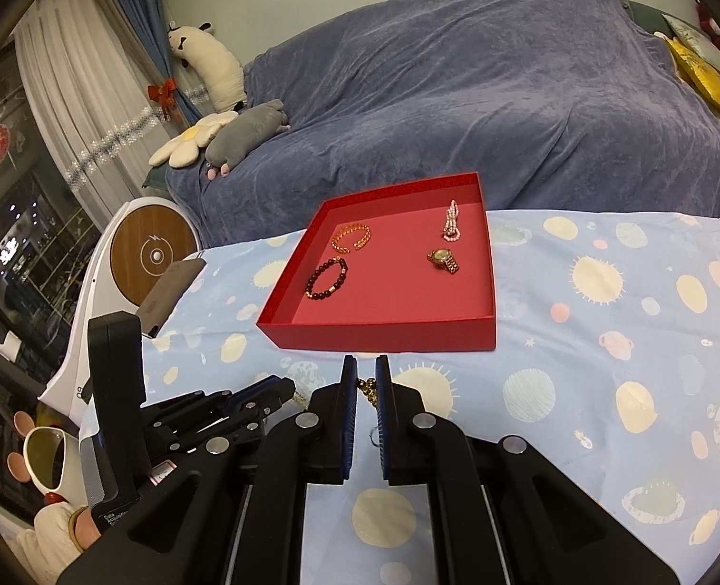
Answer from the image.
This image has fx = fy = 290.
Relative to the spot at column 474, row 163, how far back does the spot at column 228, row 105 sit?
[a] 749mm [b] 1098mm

a

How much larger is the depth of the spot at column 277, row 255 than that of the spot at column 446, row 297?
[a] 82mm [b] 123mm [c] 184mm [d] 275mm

c

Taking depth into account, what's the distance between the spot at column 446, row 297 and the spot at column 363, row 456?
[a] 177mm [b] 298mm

a

